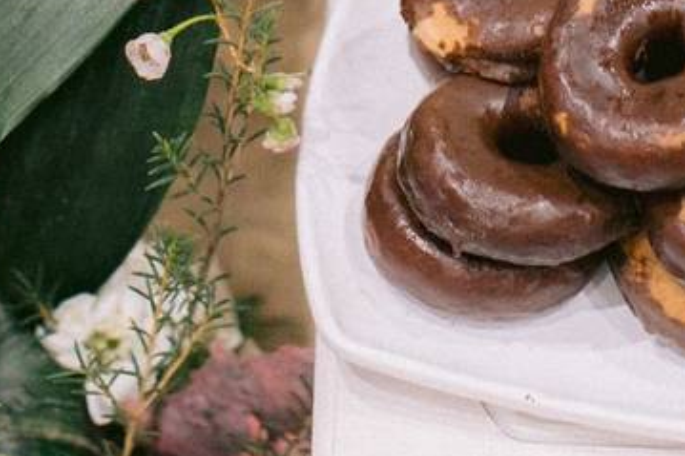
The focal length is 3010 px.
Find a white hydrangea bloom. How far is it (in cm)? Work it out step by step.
Pixel: (119, 334)
Opposite edges: (73, 371), (220, 279)
Size in pixels = sqrt((220 - 73)**2 + (371 - 279)**2) = 173 px
Real size ~ 6.1 cm
Distance from the camera = focal length * real size / size in pixels = 3010 * 6.1 / 173 = 106.1 cm
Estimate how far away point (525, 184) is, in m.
0.875
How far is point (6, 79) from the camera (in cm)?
98.2
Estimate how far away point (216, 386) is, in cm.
115.0
